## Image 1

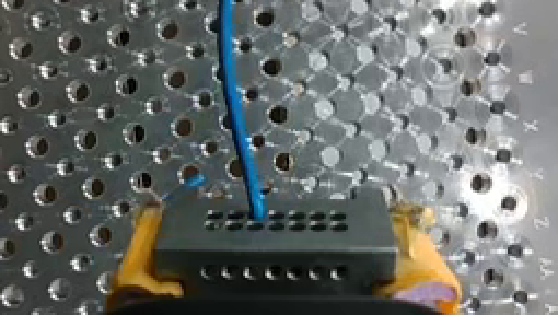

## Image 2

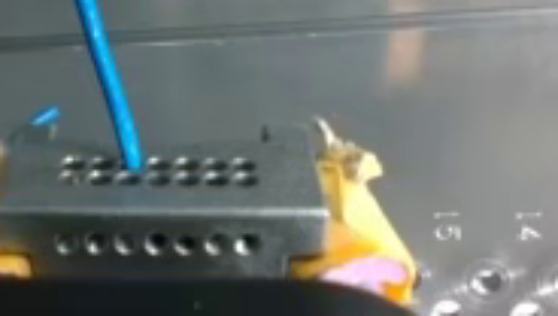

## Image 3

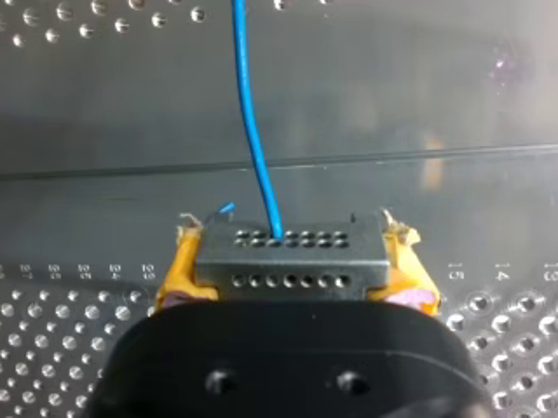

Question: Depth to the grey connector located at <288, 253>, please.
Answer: That's 11.6 cm.

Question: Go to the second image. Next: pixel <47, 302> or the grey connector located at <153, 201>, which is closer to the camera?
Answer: Pixel <47, 302> sits closer.

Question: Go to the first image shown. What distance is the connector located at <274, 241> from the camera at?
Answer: I'd say 11.2 cm.

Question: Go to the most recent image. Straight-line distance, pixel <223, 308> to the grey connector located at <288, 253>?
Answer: About 3.2 cm.

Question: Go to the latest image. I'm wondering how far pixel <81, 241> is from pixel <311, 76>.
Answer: 15.8 cm

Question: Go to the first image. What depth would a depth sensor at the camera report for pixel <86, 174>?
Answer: It's about 27.1 cm away.

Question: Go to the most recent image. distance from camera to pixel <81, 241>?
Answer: The camera is 29.3 cm from pixel <81, 241>.

